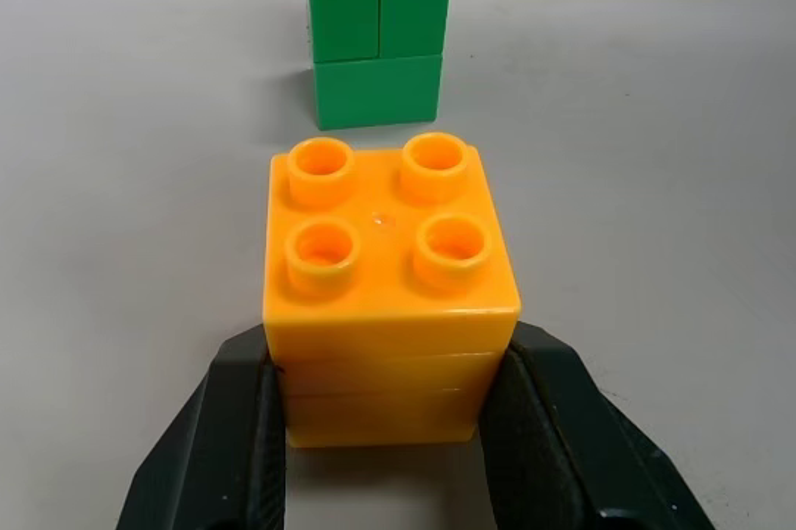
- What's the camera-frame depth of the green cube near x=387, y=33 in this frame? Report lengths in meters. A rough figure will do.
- 0.14 meters.
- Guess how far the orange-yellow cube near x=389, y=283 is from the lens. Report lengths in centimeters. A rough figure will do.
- 8 centimeters.
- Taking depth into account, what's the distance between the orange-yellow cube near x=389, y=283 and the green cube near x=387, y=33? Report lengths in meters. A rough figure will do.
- 0.09 meters.
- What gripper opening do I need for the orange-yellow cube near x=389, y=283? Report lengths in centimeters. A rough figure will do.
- 3 centimeters.
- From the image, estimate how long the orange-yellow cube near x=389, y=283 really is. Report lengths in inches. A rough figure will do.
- 2 inches.
